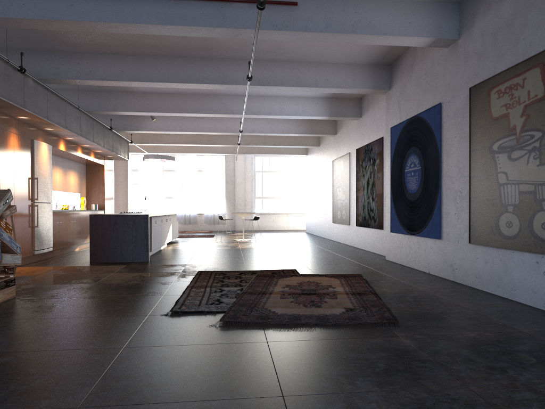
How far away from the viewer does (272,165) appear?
940 inches

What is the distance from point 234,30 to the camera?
6.34 metres

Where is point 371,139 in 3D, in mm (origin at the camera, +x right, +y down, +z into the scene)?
(1942, -1840, 11570)

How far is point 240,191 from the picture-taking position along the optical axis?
23.3 m

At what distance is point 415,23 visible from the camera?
21.7ft

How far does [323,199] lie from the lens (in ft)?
57.5

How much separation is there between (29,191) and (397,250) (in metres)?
7.24

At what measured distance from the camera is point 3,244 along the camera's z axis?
219 inches

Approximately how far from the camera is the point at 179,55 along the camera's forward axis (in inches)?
351

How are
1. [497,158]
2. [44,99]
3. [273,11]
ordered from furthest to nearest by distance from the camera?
1. [44,99]
2. [273,11]
3. [497,158]

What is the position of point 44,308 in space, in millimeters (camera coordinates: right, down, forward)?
(-2653, 1003, 5042)

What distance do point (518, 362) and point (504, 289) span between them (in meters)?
2.59

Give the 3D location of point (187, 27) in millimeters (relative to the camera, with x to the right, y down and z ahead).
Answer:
(-1404, -2482, 6264)

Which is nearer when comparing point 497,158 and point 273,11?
point 497,158

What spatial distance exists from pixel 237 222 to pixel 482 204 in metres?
18.0

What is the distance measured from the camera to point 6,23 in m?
6.09

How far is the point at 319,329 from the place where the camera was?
4146mm

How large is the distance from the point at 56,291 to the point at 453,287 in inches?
207

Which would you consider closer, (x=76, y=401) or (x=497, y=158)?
(x=76, y=401)

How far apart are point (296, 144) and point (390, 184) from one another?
9.00m

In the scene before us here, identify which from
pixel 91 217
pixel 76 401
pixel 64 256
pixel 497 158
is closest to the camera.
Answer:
pixel 76 401

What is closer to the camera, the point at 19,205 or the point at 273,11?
the point at 273,11

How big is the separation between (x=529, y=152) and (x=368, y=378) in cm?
347
